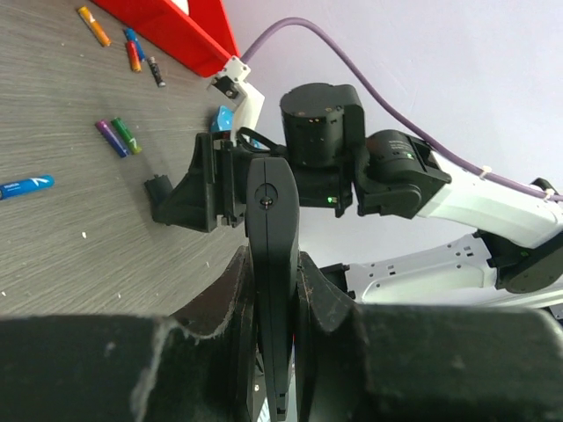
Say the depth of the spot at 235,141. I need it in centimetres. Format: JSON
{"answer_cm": 34.6}
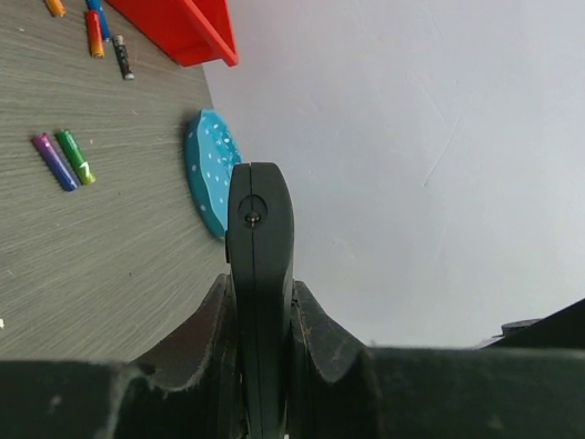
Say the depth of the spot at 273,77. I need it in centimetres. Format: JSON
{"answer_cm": 73.1}
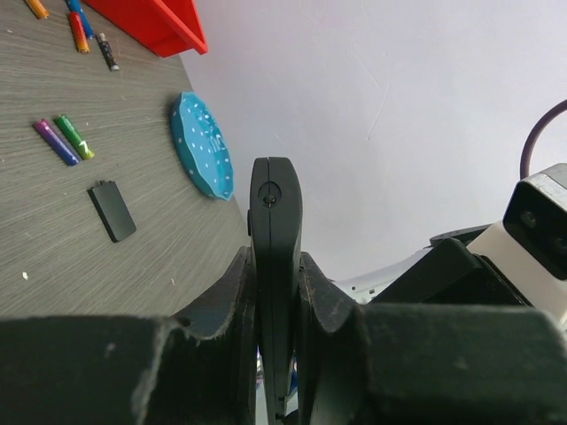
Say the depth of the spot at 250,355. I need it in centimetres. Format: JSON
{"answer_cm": 8.0}
